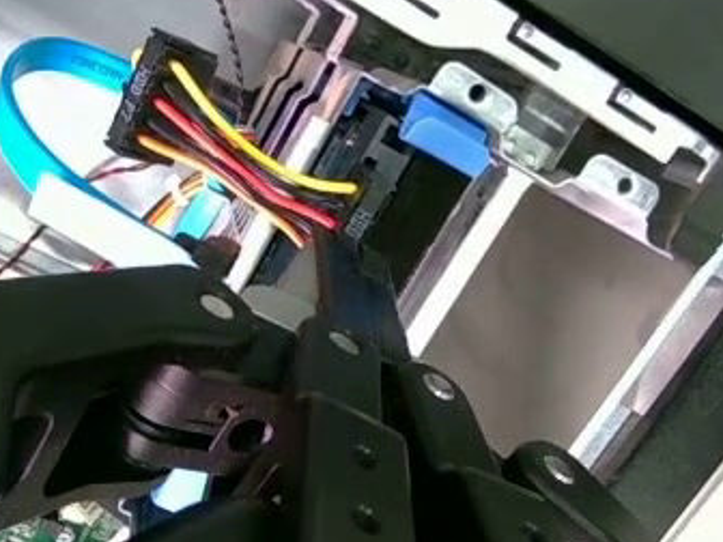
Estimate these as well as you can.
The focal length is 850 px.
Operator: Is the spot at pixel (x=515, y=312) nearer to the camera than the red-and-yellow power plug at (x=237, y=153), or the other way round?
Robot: The red-and-yellow power plug at (x=237, y=153).
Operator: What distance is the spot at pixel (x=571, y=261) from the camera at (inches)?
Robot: 10.0 in.
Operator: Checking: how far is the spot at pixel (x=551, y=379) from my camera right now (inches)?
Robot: 9.3 in.
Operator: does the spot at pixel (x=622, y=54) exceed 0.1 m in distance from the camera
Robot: Yes.
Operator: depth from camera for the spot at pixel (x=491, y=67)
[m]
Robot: 0.162 m.
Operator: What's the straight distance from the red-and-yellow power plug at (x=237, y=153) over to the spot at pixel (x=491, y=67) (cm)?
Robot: 4.9 cm.
